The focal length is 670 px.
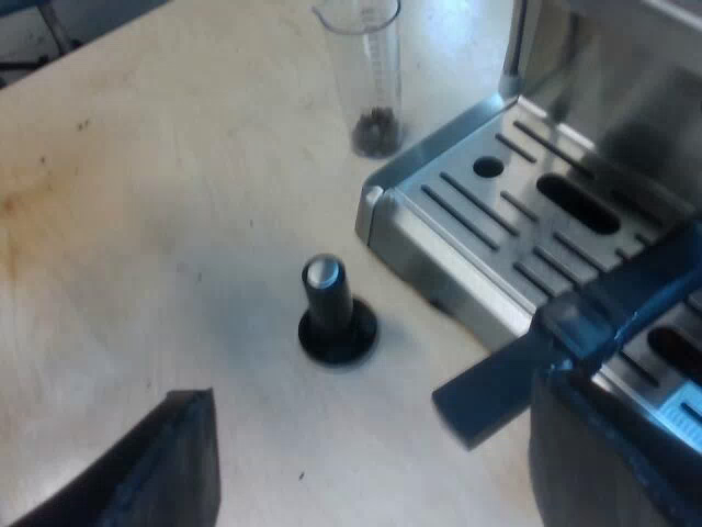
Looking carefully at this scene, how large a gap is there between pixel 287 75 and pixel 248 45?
0.059 meters

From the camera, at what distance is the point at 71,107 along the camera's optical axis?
584mm

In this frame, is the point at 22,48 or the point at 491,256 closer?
the point at 491,256

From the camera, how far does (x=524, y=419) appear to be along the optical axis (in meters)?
0.385

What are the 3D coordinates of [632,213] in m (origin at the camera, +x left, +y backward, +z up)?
(-0.157, -0.389, 0.036)

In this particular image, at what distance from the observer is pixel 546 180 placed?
410 millimetres

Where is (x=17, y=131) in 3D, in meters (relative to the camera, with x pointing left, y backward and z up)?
(0.292, -0.574, 0.123)

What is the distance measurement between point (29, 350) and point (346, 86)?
27.6cm

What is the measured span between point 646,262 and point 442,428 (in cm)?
17.8

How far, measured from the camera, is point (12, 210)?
0.522 m

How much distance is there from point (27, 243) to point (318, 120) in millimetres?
239

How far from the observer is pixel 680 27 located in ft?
0.640

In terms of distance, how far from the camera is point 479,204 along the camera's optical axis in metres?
0.404

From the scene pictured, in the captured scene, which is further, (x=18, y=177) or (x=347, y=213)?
(x=18, y=177)

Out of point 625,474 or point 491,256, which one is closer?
point 625,474

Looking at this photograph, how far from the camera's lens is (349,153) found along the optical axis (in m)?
0.518

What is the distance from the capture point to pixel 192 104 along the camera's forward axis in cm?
56.9

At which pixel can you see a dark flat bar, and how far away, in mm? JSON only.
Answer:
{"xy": [505, 379], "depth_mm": 229}

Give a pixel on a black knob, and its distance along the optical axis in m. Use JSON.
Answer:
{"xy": [331, 307], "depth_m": 0.383}
